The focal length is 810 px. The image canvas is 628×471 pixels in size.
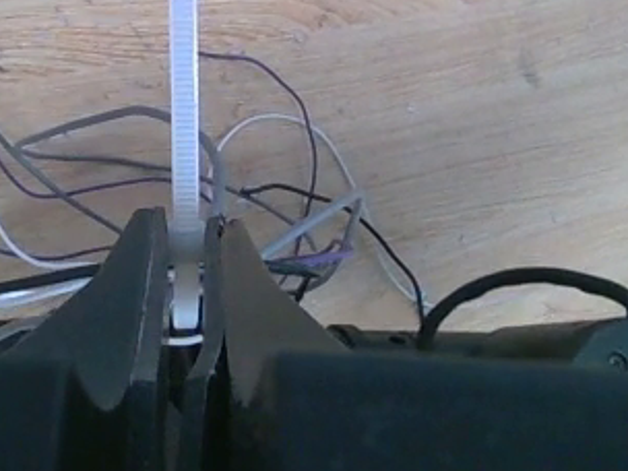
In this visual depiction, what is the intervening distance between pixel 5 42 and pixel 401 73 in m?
0.234

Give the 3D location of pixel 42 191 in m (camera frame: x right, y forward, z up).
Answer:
(-0.128, 0.370, 0.020)

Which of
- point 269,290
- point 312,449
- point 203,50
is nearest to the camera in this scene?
point 312,449

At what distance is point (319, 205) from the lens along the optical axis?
0.449m

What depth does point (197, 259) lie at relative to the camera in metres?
0.119

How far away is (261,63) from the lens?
17.32 inches

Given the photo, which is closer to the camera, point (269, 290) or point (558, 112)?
point (269, 290)

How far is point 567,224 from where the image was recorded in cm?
54.2

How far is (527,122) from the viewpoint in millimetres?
536

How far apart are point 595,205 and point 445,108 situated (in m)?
0.129

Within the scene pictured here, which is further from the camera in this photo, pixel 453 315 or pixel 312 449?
pixel 453 315

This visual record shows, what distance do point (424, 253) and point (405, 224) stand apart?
0.066 feet

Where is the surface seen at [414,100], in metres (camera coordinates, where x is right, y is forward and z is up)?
(0.059, 0.491, 0.081)

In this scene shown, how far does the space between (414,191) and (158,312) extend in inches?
15.63

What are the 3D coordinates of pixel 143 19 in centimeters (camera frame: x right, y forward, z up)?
(-8.8, 40.6, 11.2)

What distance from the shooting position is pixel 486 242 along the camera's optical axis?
50.7cm

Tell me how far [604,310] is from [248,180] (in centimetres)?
25.7

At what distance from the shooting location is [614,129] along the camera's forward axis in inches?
22.66

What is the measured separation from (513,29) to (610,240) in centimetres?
15.0

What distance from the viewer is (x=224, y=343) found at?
86mm

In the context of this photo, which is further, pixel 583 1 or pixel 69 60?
pixel 583 1

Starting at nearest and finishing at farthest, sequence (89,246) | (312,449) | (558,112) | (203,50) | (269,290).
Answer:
(312,449) < (269,290) < (89,246) < (203,50) < (558,112)

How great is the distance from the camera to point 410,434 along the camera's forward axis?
3.4 centimetres
